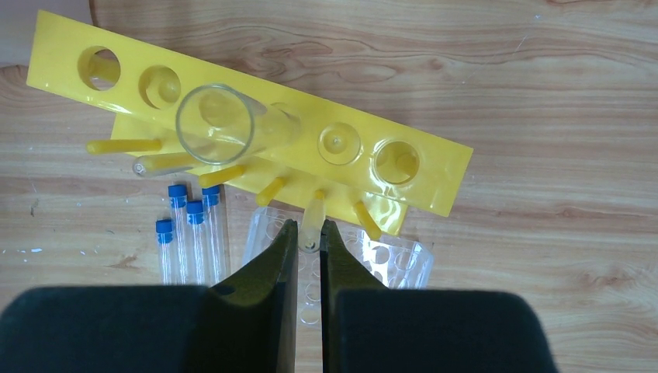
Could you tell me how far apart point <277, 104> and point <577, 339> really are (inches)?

12.4 inches

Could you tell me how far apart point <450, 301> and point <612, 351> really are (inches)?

14.3 inches

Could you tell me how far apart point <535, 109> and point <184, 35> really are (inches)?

10.8 inches

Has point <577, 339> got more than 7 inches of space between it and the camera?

yes

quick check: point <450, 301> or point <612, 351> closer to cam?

Closer: point <450, 301>

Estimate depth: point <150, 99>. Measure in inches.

Looks like 6.8 inches.

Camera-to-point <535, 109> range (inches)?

Roughly 10.1 inches.

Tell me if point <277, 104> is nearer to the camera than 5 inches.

no

